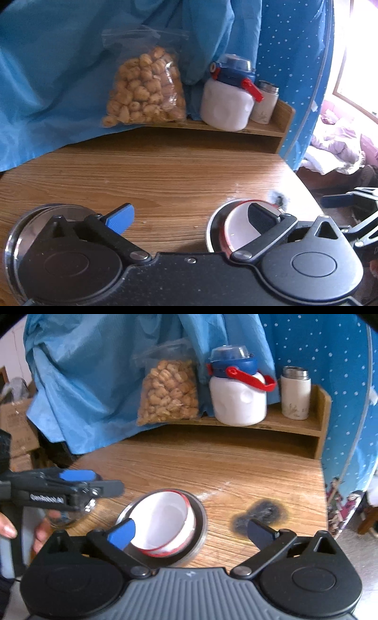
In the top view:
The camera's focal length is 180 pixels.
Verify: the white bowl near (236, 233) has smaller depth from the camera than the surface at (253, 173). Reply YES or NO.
YES.
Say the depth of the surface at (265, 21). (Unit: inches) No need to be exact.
Approximately 12 in.
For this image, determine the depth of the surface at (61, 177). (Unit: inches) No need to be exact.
Approximately 11 in.
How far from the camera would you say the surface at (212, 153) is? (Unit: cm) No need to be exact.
Approximately 42 cm.
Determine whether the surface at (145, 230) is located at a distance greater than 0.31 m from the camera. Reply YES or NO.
NO.
